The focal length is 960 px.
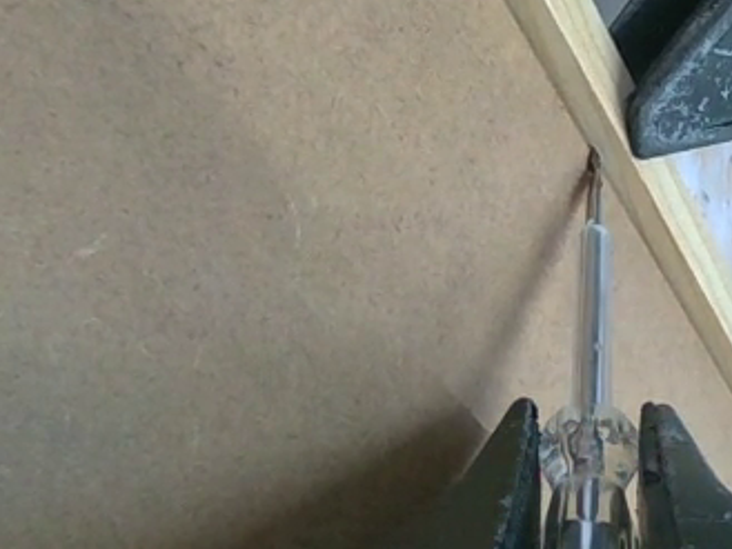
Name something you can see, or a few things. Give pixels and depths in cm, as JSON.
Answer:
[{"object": "screwdriver", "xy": [592, 305], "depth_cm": 16.4}]

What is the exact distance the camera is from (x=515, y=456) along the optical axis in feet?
0.394

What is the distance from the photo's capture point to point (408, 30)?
0.161 meters

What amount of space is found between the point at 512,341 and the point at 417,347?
0.093 feet

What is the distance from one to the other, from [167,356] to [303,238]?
27 mm

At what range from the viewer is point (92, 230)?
114 mm

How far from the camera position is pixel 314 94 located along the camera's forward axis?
14.2 cm

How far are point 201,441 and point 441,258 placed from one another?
5.5cm

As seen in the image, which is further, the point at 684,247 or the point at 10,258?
the point at 684,247

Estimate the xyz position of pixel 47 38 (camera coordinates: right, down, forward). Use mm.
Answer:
(-32, -25, 112)

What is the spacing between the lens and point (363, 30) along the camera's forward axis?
0.152 metres

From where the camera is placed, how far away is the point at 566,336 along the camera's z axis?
19.0cm

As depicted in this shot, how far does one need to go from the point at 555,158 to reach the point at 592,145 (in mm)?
17

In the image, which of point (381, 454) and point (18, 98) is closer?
point (18, 98)

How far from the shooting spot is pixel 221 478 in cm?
12.3

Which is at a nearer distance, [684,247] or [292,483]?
[292,483]

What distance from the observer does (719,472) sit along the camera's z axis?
0.815 ft

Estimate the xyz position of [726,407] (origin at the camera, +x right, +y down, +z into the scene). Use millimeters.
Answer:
(101, 38, 258)
